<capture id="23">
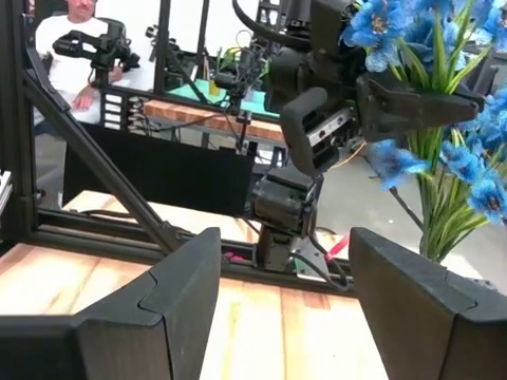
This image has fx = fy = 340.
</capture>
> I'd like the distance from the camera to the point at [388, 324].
Approx. 8.1 centimeters.
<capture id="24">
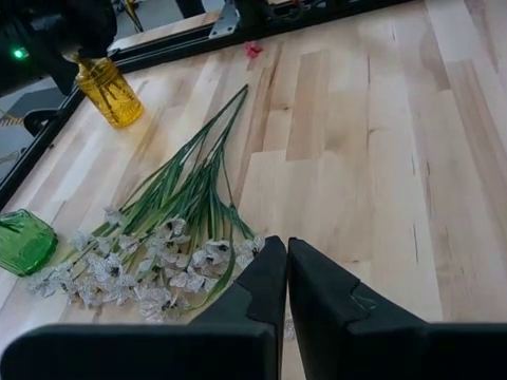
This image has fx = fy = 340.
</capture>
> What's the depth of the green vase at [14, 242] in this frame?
Approx. 38.5 centimeters.
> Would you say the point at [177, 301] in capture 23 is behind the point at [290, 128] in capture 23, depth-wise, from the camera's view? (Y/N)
N.
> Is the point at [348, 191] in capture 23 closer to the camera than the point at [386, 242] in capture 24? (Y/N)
N.
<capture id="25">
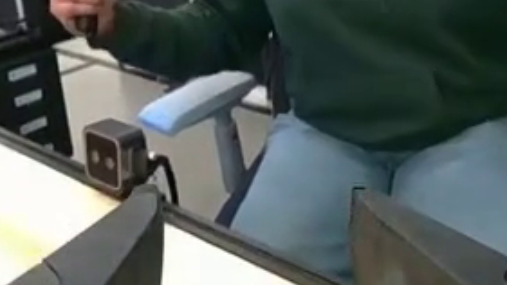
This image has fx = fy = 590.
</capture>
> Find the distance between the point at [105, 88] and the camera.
Approx. 316.4 centimeters.
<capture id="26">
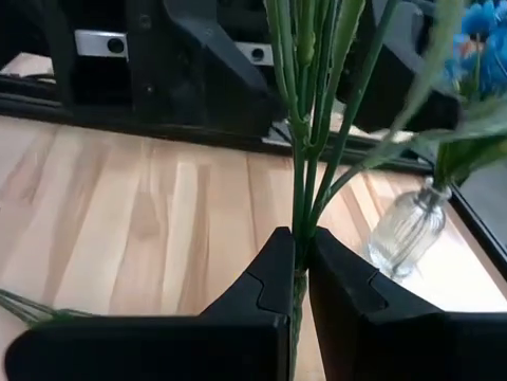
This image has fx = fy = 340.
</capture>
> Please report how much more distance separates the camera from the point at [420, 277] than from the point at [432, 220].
Approx. 6.6 centimeters.
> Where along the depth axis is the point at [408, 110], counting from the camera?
Approx. 11.8 centimeters.
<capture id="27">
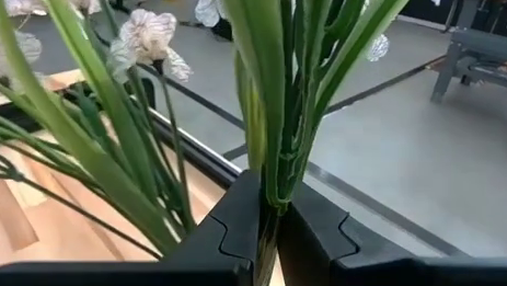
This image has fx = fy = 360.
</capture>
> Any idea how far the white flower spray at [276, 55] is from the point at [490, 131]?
Approx. 278.7 centimeters.
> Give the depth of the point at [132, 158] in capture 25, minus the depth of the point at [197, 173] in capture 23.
-98.8 centimeters.
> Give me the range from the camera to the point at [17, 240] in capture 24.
Approx. 38.6 centimeters.
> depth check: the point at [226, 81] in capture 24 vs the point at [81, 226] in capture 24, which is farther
The point at [226, 81] in capture 24.
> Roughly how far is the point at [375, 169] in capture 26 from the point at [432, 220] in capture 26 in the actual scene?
Approx. 24.6 centimeters.
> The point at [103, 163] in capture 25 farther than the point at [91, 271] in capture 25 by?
Approx. 37.4 centimeters.
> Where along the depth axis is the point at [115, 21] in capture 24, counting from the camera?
Approx. 34.1 centimeters.
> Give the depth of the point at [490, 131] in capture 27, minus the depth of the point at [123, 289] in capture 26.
205.9 centimeters.
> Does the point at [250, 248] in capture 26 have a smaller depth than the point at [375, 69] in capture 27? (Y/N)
Y.
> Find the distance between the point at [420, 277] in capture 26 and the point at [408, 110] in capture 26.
Approx. 36.2 centimeters.
